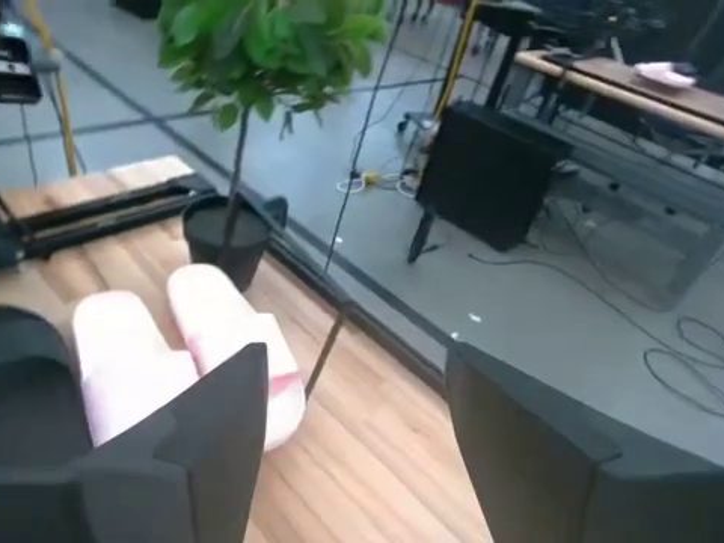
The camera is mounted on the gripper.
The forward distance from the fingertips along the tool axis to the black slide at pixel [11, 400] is 10 inches.
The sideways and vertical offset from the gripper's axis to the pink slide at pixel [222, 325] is 4 inches to the left and 6 inches down.
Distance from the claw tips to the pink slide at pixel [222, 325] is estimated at 15 inches.
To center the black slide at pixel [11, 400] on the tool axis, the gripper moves 11 inches to the left and 7 inches down.
